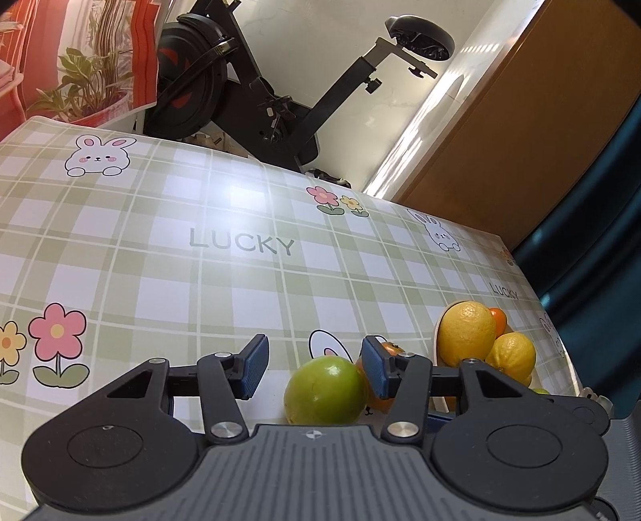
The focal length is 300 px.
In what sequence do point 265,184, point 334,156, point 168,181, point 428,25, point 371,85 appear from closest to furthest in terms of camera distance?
point 168,181
point 265,184
point 428,25
point 371,85
point 334,156

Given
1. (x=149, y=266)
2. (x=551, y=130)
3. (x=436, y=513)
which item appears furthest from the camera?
(x=551, y=130)

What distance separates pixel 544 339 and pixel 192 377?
1.722 ft

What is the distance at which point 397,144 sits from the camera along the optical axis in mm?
1086

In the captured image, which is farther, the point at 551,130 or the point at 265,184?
the point at 551,130

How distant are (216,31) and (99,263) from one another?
3.046 ft

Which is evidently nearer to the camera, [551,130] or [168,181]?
[168,181]

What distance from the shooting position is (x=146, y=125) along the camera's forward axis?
0.907 metres

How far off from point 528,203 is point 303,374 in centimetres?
65.8

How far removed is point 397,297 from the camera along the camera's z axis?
28.2 cm

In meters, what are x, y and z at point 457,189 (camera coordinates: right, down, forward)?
(0.308, -0.176, 0.578)

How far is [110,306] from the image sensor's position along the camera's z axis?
0.153m

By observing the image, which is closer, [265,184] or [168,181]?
[168,181]

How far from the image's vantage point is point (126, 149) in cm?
24.8

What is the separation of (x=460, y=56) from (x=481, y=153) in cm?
57.5

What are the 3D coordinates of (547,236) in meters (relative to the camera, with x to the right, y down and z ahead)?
(0.545, -0.080, 0.541)

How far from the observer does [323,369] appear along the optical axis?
0.147m

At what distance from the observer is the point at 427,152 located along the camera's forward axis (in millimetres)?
589

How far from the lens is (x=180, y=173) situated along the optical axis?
10.24 inches

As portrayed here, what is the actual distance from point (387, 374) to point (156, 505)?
8.9 cm

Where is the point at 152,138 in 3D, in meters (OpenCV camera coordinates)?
(-0.185, -0.150, 0.281)

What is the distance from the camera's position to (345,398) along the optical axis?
138 mm

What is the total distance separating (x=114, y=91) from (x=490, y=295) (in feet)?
3.436
